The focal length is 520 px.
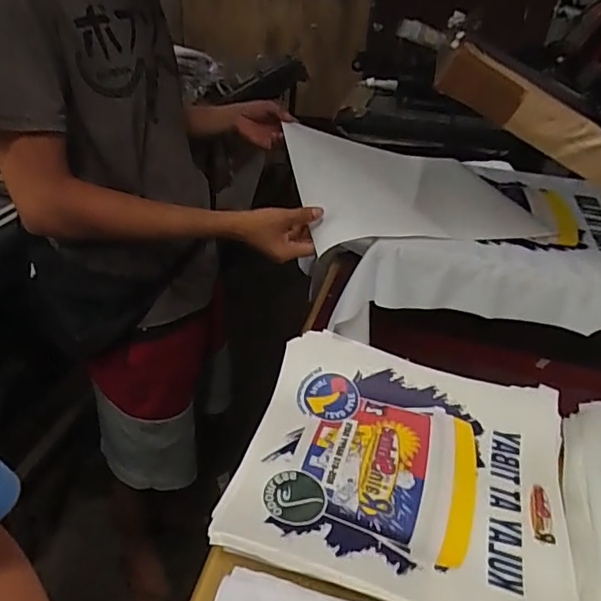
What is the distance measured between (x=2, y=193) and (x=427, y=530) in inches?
41.95

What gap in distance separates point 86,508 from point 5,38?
1.086m

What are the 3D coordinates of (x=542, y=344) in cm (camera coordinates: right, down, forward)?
(34.4, 6.3, 76.1)

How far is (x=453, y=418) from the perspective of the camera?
71.1 cm

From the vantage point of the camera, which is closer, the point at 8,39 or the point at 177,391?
the point at 8,39

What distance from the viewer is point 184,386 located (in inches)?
35.88

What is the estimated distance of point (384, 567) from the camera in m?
0.538

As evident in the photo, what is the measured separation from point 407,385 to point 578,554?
0.269 meters

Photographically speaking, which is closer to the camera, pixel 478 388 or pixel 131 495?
pixel 478 388

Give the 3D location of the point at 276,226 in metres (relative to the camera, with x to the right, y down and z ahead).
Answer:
(-0.032, -0.097, 0.689)

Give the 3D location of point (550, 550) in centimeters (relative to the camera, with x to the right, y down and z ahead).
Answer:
(26.9, 27.0, 57.5)

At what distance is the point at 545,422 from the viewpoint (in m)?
0.696

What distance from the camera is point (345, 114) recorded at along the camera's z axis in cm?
156.9

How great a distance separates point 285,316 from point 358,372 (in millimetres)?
818

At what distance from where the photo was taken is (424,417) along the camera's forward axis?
0.714 metres

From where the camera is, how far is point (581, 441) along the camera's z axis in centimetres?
71.4

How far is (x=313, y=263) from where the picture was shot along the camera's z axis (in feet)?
3.774

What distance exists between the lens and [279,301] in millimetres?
1556

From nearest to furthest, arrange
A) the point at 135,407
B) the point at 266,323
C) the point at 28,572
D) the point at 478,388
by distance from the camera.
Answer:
the point at 28,572
the point at 478,388
the point at 135,407
the point at 266,323

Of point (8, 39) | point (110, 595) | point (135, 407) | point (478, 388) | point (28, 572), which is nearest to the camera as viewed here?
point (28, 572)

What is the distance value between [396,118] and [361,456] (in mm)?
1164

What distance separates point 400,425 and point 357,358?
0.363 ft

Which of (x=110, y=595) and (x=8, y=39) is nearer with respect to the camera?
(x=8, y=39)
